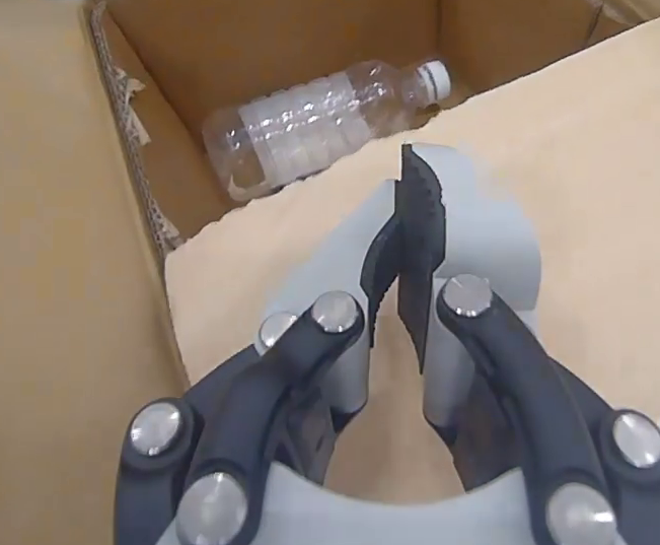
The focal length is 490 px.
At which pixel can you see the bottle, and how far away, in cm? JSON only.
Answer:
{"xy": [326, 129], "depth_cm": 36.5}

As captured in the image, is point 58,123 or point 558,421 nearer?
point 558,421

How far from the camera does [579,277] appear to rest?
0.489 feet

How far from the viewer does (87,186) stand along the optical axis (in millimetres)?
199

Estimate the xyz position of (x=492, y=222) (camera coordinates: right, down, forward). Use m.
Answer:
(0.032, -0.009, 0.097)

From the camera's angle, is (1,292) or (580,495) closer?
(580,495)

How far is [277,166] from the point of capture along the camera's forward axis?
0.360 metres

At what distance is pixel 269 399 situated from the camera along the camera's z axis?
0.255ft

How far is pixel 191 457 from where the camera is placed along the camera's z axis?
77 millimetres

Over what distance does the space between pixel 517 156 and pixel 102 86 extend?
0.620 ft

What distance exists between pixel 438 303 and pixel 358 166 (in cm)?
11.1

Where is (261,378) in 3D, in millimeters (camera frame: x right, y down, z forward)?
(-11, 16, 81)

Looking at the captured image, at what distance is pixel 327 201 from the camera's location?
0.186 m

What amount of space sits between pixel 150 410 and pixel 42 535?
0.303ft

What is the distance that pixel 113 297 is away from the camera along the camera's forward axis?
0.181m

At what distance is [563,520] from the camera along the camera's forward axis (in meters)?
0.058

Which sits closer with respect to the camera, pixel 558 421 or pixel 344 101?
pixel 558 421

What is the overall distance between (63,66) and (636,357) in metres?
0.261
